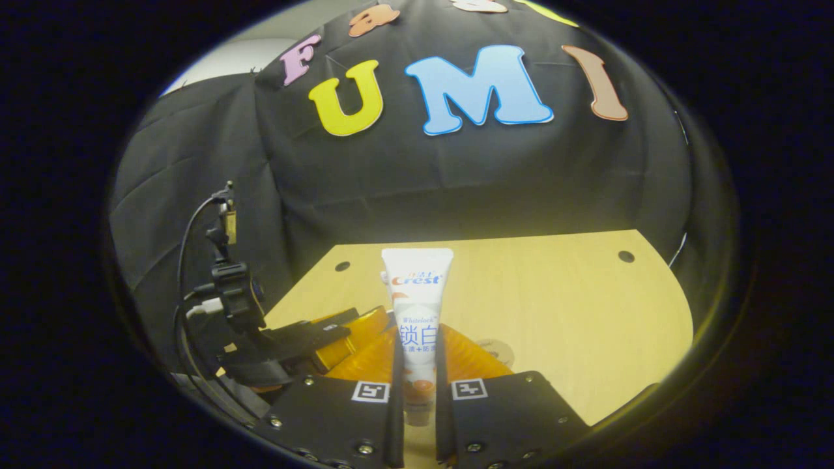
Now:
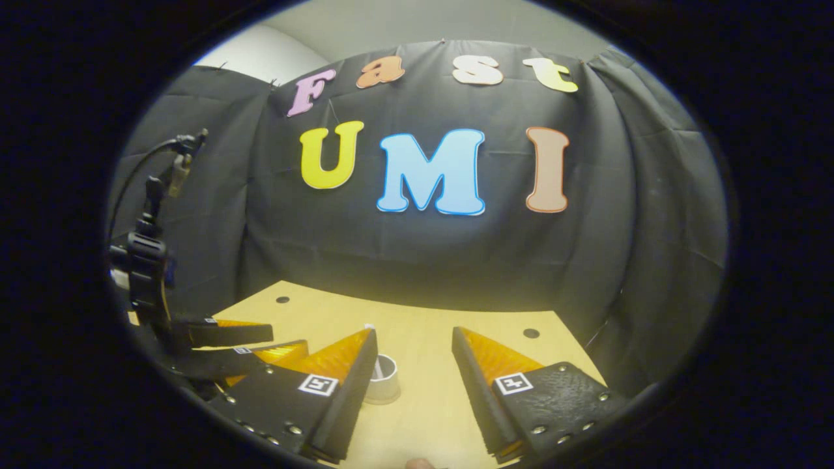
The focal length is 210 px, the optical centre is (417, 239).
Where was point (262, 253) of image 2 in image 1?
[307, 222]
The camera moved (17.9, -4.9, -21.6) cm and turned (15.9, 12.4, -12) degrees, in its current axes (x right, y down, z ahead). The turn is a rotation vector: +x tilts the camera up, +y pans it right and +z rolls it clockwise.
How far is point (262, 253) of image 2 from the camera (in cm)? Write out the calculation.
In image 1: (307, 222)
Lens distortion: too large to triangulate
Estimated depth: about 93.2 cm
